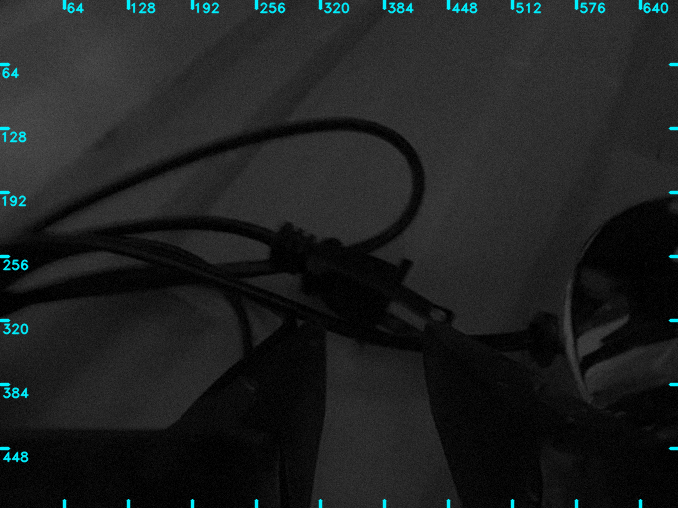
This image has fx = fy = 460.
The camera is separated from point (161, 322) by 133 millimetres.
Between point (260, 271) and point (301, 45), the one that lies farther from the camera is point (301, 45).
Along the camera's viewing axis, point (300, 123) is 181 millimetres out.
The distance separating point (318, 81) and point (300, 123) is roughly 32 millimetres.
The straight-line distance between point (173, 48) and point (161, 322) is 138 millimetres.
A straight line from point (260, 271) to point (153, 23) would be 157 millimetres long.
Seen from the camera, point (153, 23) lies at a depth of 218 millimetres.
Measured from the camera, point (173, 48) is 207 millimetres away.
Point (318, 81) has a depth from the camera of 201 millimetres.
